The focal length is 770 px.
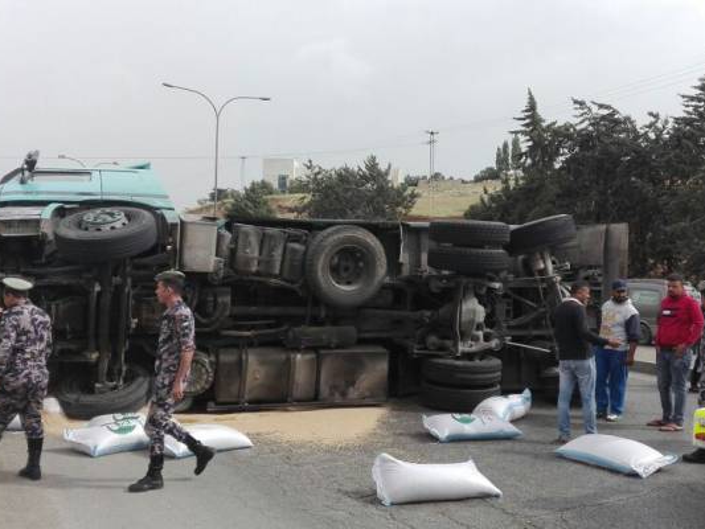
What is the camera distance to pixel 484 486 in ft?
17.9

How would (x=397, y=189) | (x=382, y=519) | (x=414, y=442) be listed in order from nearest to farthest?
(x=382, y=519)
(x=414, y=442)
(x=397, y=189)

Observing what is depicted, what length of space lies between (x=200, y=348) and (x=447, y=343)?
9.51 ft

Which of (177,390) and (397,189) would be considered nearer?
(177,390)

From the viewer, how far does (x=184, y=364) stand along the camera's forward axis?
5732 mm

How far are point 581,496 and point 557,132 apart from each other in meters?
33.7

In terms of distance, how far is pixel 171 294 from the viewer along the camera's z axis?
231 inches

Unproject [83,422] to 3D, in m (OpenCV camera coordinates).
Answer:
(-2.73, 1.61, 8.02)

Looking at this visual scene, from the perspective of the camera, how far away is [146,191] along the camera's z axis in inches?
373

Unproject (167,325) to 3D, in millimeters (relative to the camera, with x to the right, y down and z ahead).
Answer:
(-1370, 457, 5808)

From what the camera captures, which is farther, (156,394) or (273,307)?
(273,307)

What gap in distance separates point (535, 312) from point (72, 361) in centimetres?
556

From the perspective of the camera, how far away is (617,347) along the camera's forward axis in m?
7.63

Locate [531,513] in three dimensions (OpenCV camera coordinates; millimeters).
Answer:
(1212, 1694, 5155)

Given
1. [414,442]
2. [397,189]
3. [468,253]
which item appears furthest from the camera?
[397,189]

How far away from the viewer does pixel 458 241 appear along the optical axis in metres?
8.87

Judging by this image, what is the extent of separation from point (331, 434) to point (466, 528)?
3.09 meters

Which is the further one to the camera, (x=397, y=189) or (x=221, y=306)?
(x=397, y=189)

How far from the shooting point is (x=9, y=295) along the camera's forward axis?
5940 mm

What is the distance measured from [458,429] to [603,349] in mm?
2501

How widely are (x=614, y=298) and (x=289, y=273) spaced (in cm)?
380

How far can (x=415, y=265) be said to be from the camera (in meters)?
9.52

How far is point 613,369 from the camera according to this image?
874cm
